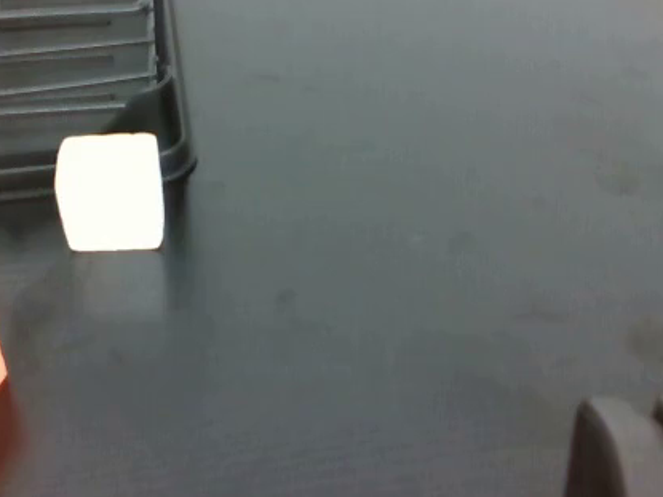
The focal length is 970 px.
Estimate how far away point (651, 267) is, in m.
0.369
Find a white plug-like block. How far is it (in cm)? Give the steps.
Location: (109, 187)
Opposite edges: (107, 134), (111, 249)
Size in pixels = √((111 − 107)² + (249 − 134)²) = 115 px
Physical size ≈ 4.5 cm
Depth = focal length × physical size ÷ size in pixels = 970 × 4.5 ÷ 115 = 38.0 cm
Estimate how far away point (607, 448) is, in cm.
10.3
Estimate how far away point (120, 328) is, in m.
0.348
